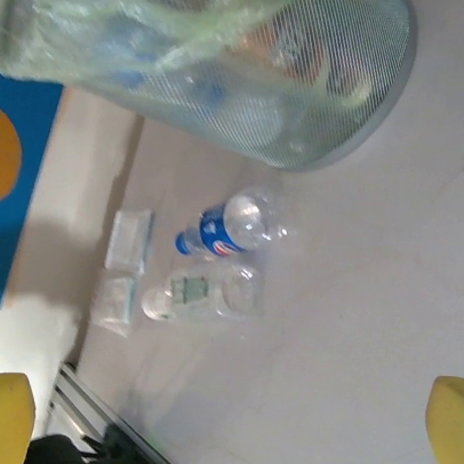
Could you tell me whether the bottle seen at (222, 290) would fit into a gap 9 centimeters wide?
A: Yes B: No
A: Yes
What's the z-distance of the bottle seen at (222, 290) from the camera?
A: 12.5 centimeters B: 28.5 centimeters C: 18.9 centimeters D: 43.0 centimeters
D: 43.0 centimeters
